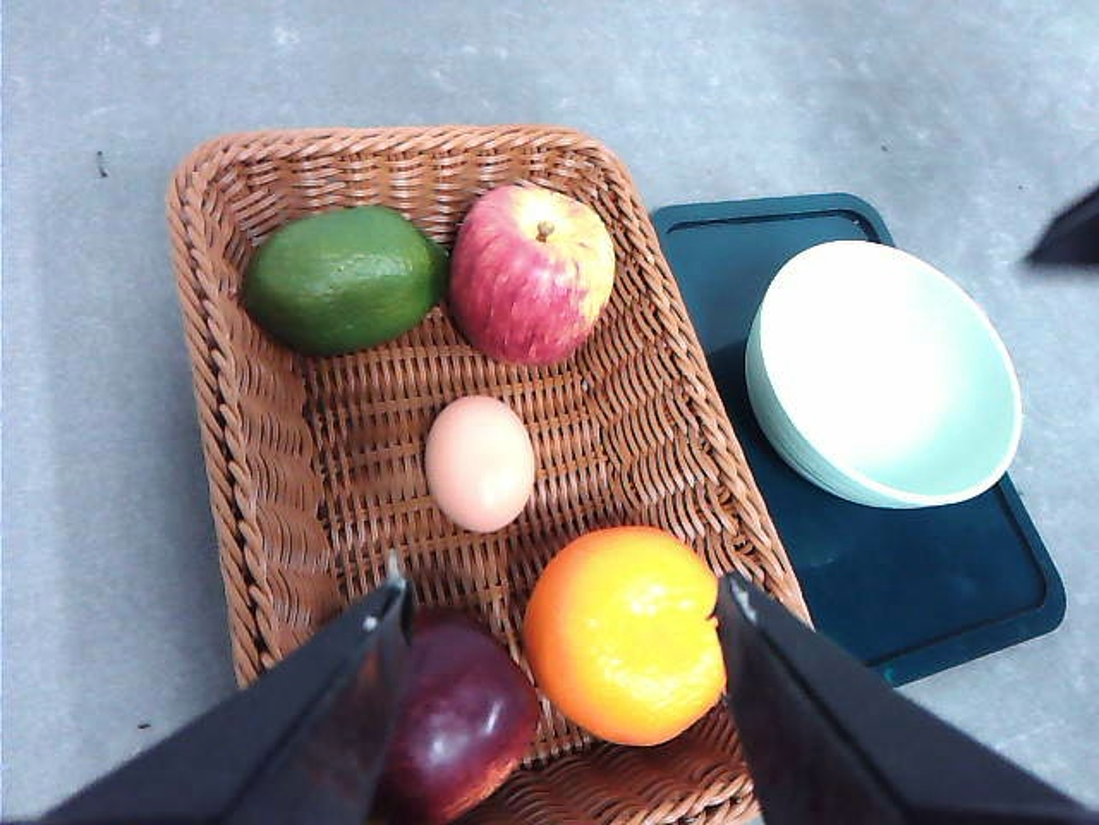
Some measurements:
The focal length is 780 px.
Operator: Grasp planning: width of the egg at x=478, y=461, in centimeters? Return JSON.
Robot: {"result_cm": 4.3}
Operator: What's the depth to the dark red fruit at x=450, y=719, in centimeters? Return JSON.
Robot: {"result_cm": 24.5}
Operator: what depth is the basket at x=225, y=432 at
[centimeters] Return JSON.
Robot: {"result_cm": 26.9}
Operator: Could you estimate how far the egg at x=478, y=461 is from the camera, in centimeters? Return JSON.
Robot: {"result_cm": 30.6}
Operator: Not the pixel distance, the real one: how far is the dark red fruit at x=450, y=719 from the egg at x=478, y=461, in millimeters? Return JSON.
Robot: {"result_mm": 98}
